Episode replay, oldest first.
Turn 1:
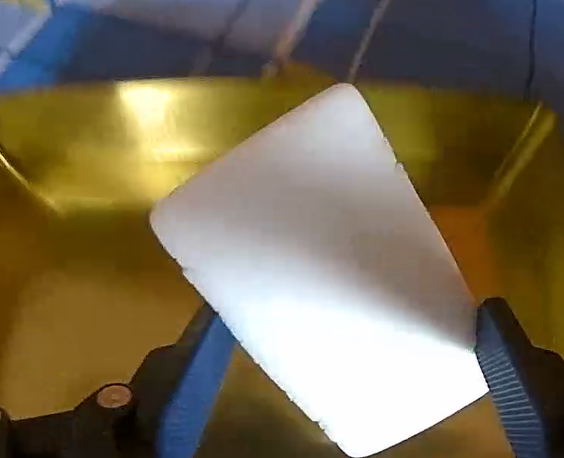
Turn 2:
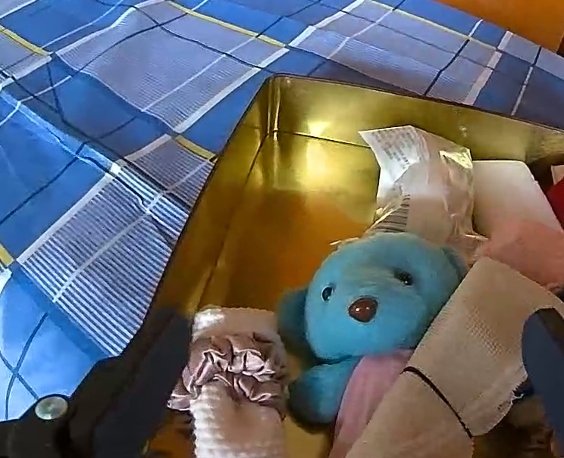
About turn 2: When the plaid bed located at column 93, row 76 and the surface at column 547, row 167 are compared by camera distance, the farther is the plaid bed located at column 93, row 76.
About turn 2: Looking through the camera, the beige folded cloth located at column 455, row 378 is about 16 centimeters away.
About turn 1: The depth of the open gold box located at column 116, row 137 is 20 centimeters.
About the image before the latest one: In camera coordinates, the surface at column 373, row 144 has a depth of 10 centimeters.
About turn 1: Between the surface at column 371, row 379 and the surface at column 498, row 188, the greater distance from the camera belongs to the surface at column 498, row 188.
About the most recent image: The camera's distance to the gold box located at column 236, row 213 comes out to 29 centimeters.
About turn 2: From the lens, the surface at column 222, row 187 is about 26 centimeters away.
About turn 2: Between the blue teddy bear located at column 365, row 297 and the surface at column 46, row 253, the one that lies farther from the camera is the surface at column 46, row 253.
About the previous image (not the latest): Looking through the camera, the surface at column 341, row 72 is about 23 centimeters away.
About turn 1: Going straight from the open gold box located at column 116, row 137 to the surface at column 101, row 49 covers 8 centimeters.
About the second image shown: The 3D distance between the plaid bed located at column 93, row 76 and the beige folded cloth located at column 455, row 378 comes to 37 centimeters.
